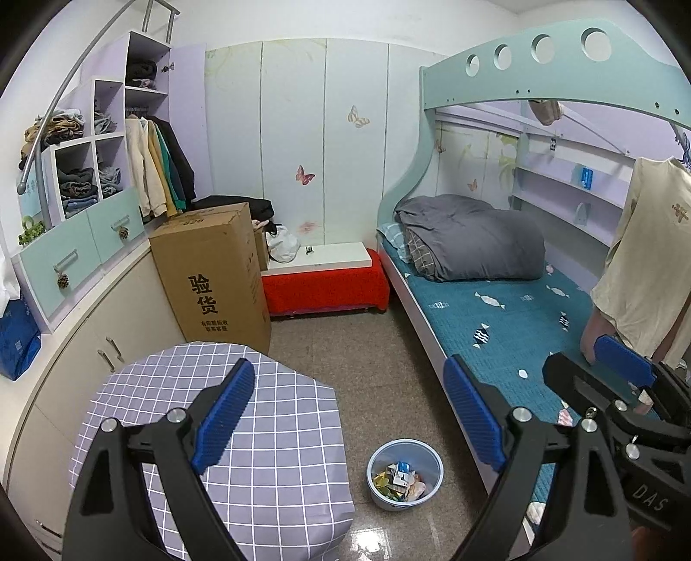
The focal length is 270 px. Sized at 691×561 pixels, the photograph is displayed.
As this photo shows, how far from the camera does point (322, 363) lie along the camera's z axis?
1413 mm

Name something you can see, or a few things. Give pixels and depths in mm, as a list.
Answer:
- grey duvet (470,241): 1226 mm
- red-covered bench (324,289): 1591 mm

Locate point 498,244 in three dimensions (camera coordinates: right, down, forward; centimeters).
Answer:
(78.4, -22.9, 121.6)

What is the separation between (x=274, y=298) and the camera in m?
1.57

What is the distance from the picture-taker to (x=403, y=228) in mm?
1619

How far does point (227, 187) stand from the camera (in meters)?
1.51

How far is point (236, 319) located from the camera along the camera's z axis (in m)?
1.22

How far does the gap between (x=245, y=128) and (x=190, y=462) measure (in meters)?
1.75

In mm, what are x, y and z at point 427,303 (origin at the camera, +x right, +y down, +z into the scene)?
(358, 69, 1164)

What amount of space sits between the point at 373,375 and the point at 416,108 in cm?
165.9

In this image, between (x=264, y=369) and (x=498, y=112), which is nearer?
(x=264, y=369)

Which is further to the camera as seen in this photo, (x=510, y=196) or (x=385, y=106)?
(x=510, y=196)

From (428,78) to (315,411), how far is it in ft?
5.75

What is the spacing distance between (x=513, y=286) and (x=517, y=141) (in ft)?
4.05

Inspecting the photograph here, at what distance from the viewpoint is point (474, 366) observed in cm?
82.7

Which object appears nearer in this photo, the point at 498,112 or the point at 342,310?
the point at 498,112

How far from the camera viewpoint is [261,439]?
0.37 meters

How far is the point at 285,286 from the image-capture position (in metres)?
1.54
